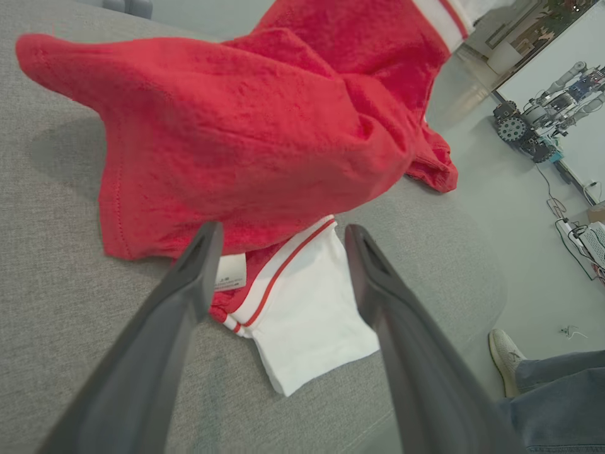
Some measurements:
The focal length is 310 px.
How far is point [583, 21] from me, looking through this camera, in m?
2.669 m

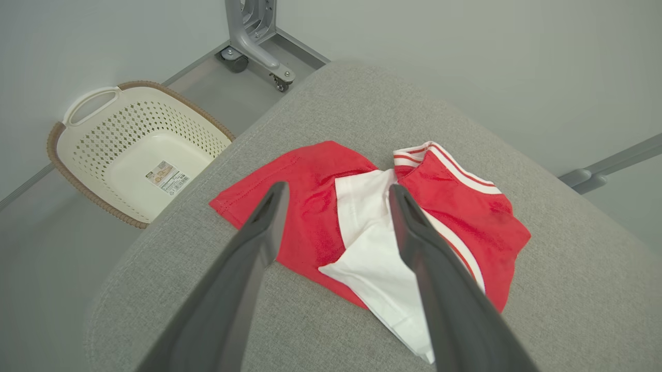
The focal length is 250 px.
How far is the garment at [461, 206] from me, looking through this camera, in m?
0.226 m

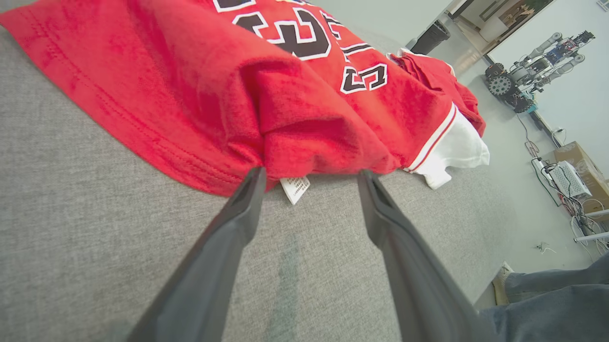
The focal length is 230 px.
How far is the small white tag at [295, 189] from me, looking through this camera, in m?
0.158 m

